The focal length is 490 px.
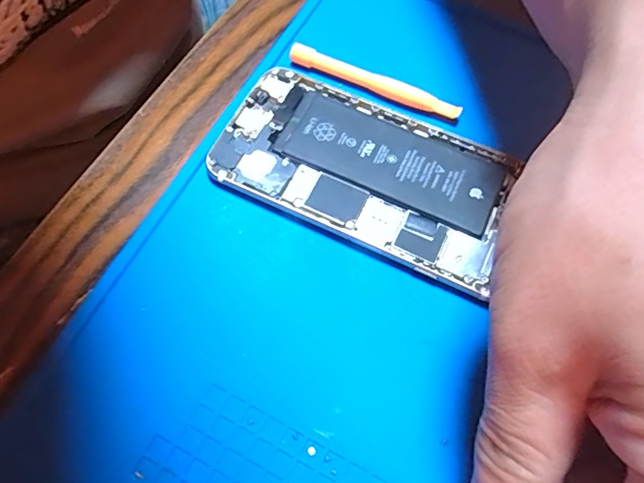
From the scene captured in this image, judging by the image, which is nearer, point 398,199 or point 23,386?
point 23,386

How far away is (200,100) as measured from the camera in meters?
0.23

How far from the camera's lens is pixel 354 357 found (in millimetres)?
185

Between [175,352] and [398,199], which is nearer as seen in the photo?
[175,352]

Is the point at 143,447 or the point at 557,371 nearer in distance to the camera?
the point at 557,371

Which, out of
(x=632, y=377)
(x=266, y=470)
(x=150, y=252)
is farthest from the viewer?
(x=150, y=252)

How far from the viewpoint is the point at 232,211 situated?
0.21m

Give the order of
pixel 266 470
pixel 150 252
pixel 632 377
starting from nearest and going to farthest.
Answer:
pixel 632 377 < pixel 266 470 < pixel 150 252

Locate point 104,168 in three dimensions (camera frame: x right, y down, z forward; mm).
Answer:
(-96, -32, 214)

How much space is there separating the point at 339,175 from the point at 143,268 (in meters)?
0.09

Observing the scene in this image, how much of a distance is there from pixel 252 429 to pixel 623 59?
151mm

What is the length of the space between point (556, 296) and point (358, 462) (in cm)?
9.7

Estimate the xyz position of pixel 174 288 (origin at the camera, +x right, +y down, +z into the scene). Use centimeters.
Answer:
(-5.8, 1.9, 19.2)

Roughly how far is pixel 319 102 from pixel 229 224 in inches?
2.81

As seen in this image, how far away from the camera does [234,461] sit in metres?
0.17

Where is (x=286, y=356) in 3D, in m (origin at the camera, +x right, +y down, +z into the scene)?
(-0.014, 0.043, 0.184)

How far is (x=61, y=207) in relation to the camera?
0.21 metres

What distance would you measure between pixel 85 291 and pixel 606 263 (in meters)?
0.17

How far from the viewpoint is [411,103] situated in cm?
22.9

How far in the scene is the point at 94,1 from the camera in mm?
297

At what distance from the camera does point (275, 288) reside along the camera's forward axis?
0.20m

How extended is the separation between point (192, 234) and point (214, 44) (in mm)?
107

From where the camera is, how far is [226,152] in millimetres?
212
